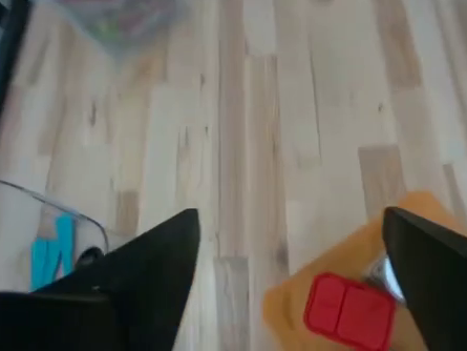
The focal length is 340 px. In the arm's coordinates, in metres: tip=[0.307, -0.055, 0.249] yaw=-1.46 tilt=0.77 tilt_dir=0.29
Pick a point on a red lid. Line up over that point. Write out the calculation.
Red lid: pixel (347, 309)
Where the gripper would land: (317, 276)
Error right in the image ~ 0.022 m
Error up in the image ~ -0.025 m
Image right, in the arm's axes = (cos(yaw), sin(yaw)) = (cos(-1.46), sin(-1.46)) = (0.111, -0.994)
Image up, in the arm's axes = (-sin(yaw), cos(yaw)) = (0.994, 0.111)
Move = error right * image right + error up * image up = 0.022 * (0.111, -0.994) + (-0.025) * (0.994, 0.111) = (-0.022, -0.025) m
New position = tip + move = (0.307, -0.055) + (-0.022, -0.025) = (0.285, -0.080) m
Distance to move = sqrt((-0.022)**2 + (-0.025)**2) = 0.033 m
Lined up already (within 0.02 m)? 0.033 >= 0.02, so no
